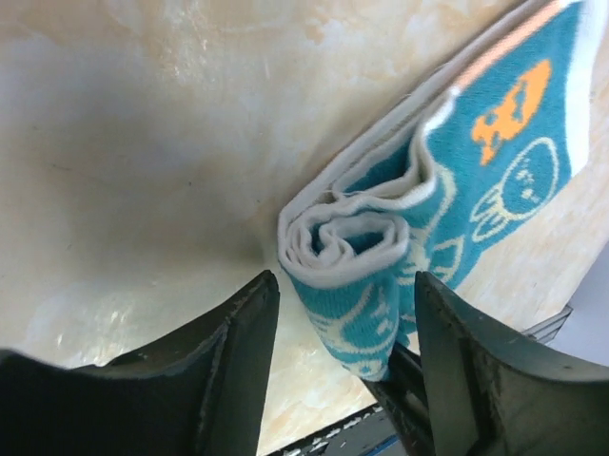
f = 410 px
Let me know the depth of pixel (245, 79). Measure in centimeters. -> About 11.3 cm
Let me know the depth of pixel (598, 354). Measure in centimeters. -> About 70.1 cm
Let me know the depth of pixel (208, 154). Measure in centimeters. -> About 11.9 cm
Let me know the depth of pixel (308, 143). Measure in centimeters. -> About 13.9 cm
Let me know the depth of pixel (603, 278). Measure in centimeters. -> About 69.3 cm
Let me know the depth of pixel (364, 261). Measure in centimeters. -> About 13.5 cm
